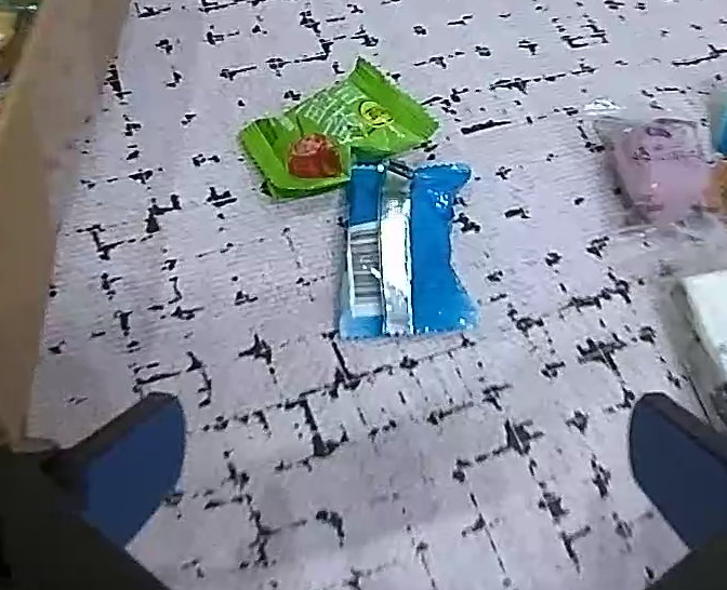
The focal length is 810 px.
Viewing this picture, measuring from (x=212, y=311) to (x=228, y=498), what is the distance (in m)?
0.063

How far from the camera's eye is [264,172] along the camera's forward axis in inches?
10.88

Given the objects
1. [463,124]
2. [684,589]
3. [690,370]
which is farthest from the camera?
[463,124]

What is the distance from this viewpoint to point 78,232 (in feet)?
0.868

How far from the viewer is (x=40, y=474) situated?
3.53 inches

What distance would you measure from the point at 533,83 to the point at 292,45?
0.332 ft

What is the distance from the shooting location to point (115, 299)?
0.256m

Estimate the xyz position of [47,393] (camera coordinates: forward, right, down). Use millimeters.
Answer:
(238, -99, 33)

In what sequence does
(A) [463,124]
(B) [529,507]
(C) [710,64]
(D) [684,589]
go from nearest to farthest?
1. (D) [684,589]
2. (B) [529,507]
3. (A) [463,124]
4. (C) [710,64]

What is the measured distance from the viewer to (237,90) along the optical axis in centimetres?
30.2

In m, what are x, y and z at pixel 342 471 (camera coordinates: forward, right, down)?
(0.238, -0.007, 0.053)

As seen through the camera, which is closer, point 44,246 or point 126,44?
point 44,246

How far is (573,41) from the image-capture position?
1.098 feet

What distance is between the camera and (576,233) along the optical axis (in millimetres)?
286

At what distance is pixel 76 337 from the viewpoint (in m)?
0.248

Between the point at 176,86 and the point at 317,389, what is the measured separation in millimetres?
133

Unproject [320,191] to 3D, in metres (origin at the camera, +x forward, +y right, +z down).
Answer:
(0.276, -0.015, -0.036)

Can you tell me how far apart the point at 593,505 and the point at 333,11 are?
226 millimetres

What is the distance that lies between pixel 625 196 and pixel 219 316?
0.160 meters

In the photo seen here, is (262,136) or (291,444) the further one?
(262,136)

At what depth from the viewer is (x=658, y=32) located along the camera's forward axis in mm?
356

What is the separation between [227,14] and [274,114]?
58 millimetres
